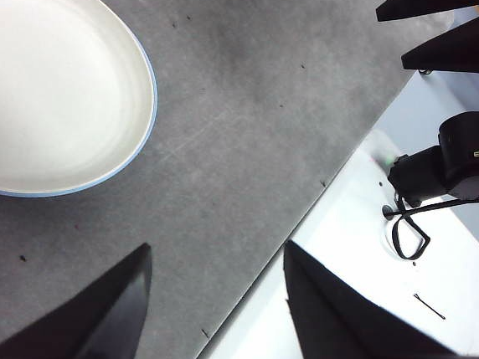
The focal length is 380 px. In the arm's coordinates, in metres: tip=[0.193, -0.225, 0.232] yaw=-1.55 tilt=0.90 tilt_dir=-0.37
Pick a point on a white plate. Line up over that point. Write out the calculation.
White plate: pixel (36, 79)
Spot straight below the gripper: (104, 309)
Gap right in the picture ≈ -0.081 m
Gap up in the picture ≈ 0.174 m
Picture right, in the arm's axes = (cos(yaw), sin(yaw)) = (cos(-1.55), sin(-1.55)) = (0.021, -1.000)
Picture up, in the arm's axes = (-sin(yaw), cos(yaw)) = (1.000, 0.021)
Move = gap right × picture right + gap up × picture up = -0.081 × (0.021, -1.000) + 0.174 × (1.000, 0.021) = (0.172, 0.085) m
Goal = tip + move = (0.193, -0.225) + (0.172, 0.085) = (0.365, -0.140) m
Length of the move = √(0.172² + 0.085²) = 0.192 m
Lined up to begin with (within 0.02 m)? 0.192 ≥ 0.02, so no
